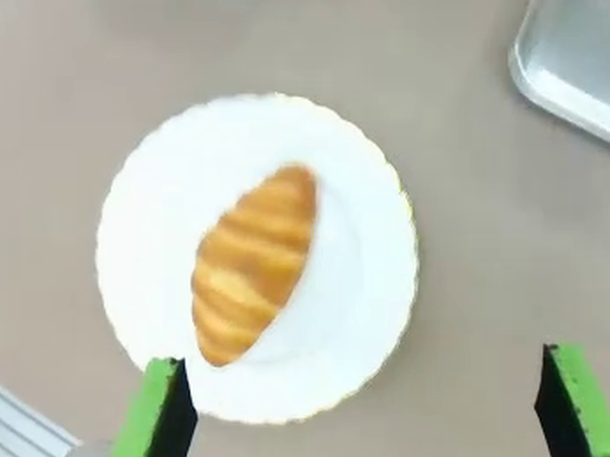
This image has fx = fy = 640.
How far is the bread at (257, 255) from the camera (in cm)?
41.9
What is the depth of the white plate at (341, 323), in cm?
43.6
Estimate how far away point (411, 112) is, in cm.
42.3
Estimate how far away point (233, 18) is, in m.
0.44
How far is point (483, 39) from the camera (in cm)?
41.8
